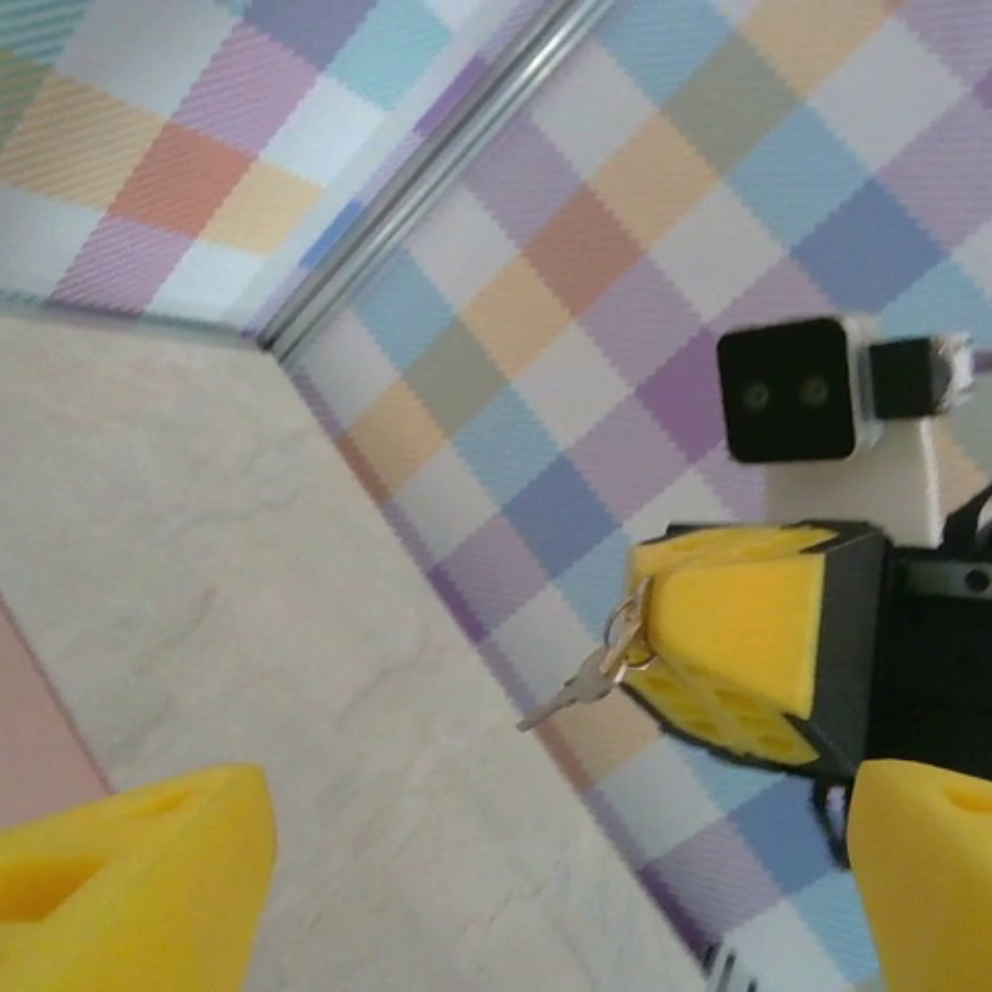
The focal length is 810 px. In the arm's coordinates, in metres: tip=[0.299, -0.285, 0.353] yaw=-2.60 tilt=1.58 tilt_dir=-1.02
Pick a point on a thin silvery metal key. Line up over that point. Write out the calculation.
Thin silvery metal key: pixel (623, 631)
Where the gripper would land: below the picture
Gap right in the picture ≈ 0.029 m
Gap up in the picture ≈ 0.075 m
Picture right, in the arm's axes = (cos(yaw), sin(yaw)) = (cos(-2.60), sin(-2.60)) = (-0.857, -0.516)
Picture up, in the arm's axes = (-sin(yaw), cos(yaw)) = (0.516, -0.857)
Move = gap right × picture right + gap up × picture up = 0.029 × (-0.857, -0.516) + 0.075 × (0.516, -0.857) = (0.014, -0.079) m
New position = tip + move = (0.299, -0.285) + (0.014, -0.079) = (0.313, -0.364) m
Length of the move = √(0.014² + (-0.079)²) = 0.080 m
Lined up before moving (within 0.02 m)? 0.080 ≥ 0.02, so no
